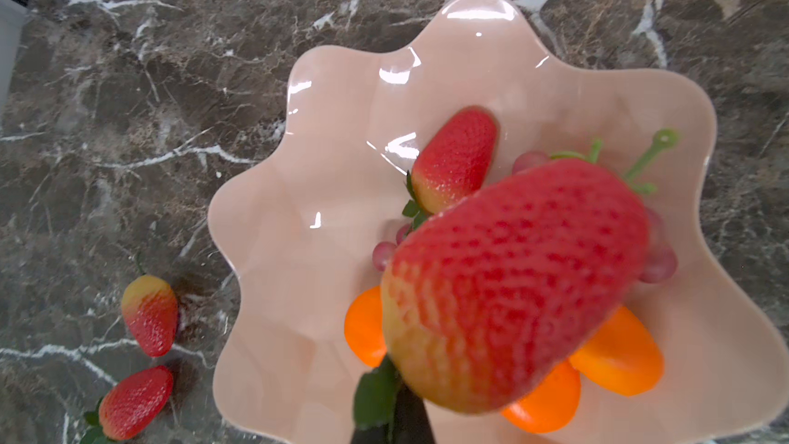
Would the outer strawberry at [150, 308] need to be nudged right or left to be horizontally centred in the image?
A. right
B. left
-> A.
in this photo, which way does the outer strawberry at [150, 308] have to slide to end up at the glossy pink scalloped fruit bowl at [303, 214]: right or left?
A. right
B. left
-> A.
To place the glossy pink scalloped fruit bowl at [303, 214] at the outer strawberry at [150, 308], would a person move it down or up in the picture?
A. down
B. up
-> A.
